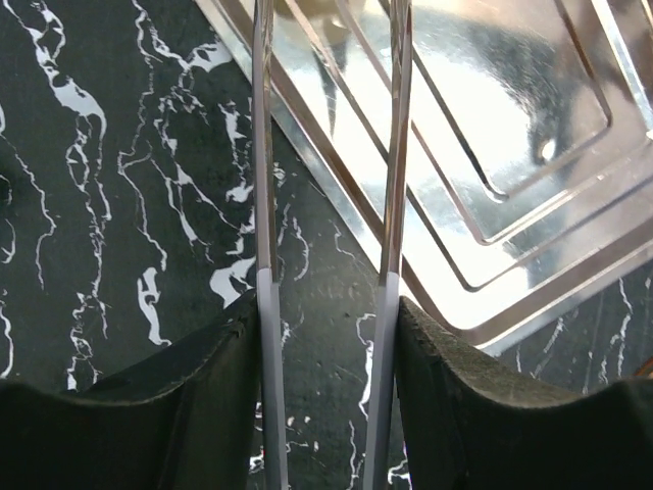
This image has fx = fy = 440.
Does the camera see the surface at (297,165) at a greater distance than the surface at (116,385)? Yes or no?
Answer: Yes.
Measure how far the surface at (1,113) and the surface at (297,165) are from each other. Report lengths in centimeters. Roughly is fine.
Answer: 17
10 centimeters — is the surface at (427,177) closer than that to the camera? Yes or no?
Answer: No.
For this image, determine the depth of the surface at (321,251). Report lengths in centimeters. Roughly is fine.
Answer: 28
